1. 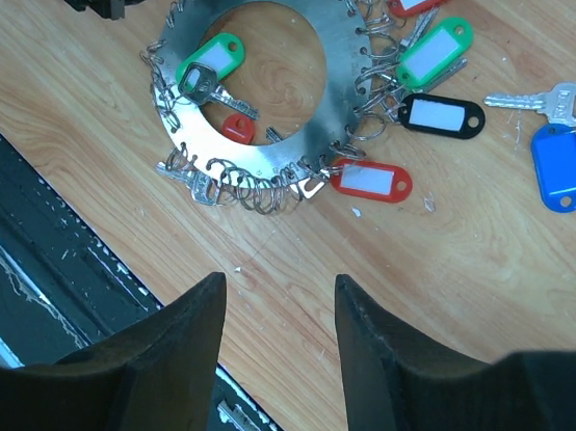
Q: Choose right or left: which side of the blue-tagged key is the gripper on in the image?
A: left
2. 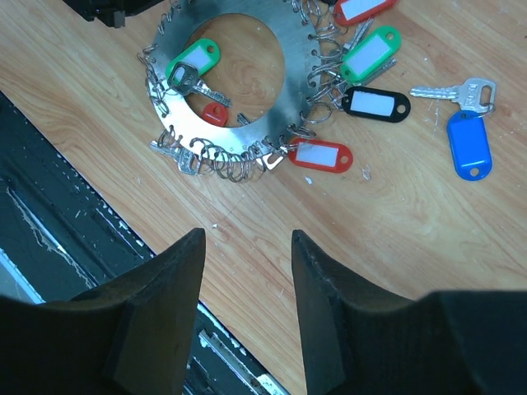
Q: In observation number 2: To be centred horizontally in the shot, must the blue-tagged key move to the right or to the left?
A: left
